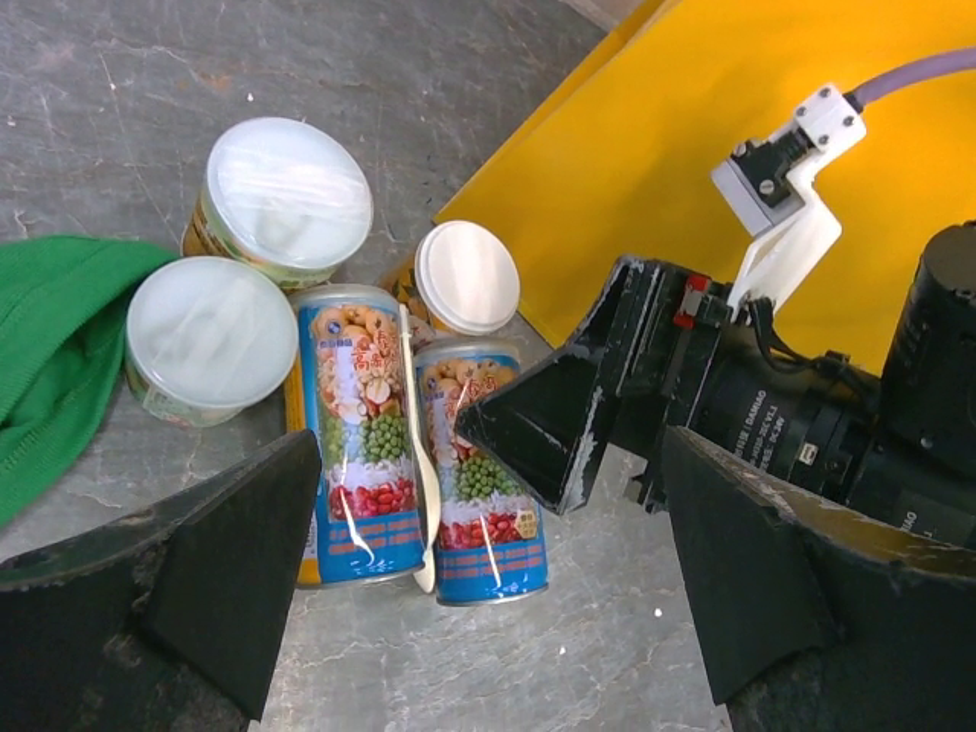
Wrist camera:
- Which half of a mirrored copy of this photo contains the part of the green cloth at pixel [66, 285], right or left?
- right
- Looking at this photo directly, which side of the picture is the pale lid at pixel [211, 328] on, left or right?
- left
